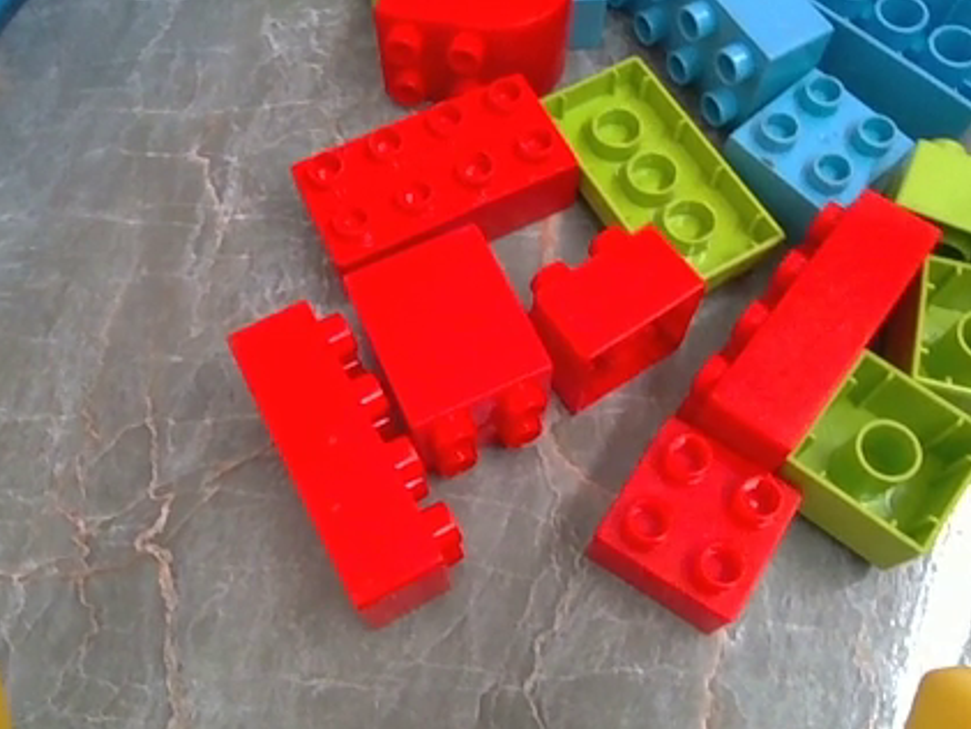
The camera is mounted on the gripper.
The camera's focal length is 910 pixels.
> To drag the long red brick near (344,462) away from the square red brick near (697,520), should I pull it rightward in the picture?
No
> If the long red brick near (344,462) were turned to face the square red brick near (697,520), would it be facing to the left or right in the photo?
Right
